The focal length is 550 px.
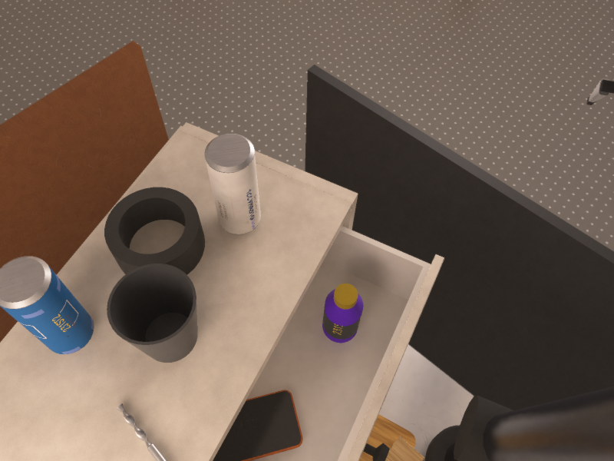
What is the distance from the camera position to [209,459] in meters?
0.55

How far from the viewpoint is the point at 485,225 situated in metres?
0.98

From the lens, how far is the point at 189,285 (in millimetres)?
544

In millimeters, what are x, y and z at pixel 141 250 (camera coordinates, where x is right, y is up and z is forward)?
(-202, -24, 667)

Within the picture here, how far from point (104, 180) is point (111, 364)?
54.7cm

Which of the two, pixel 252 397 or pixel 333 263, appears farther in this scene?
pixel 333 263

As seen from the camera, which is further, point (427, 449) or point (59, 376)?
point (427, 449)

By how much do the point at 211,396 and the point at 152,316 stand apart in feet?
0.37

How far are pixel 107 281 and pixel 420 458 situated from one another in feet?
1.70

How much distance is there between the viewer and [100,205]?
108.5cm

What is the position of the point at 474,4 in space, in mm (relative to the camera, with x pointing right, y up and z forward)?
(734, 990, 2395)

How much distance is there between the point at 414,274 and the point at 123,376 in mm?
386

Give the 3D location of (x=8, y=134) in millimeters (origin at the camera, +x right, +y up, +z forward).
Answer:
(-450, 144, 826)

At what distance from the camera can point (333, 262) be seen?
2.692ft

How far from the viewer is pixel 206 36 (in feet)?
7.39

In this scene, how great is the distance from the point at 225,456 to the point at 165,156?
0.40 m

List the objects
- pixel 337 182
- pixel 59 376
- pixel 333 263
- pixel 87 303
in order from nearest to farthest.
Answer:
1. pixel 59 376
2. pixel 87 303
3. pixel 333 263
4. pixel 337 182

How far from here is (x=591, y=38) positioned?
7.517ft

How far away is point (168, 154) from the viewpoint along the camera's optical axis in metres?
0.74

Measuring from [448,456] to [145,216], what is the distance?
1.800ft

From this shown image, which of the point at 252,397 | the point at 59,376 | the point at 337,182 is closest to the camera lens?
the point at 59,376

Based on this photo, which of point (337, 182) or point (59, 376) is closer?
point (59, 376)

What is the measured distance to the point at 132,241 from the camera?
0.67 meters
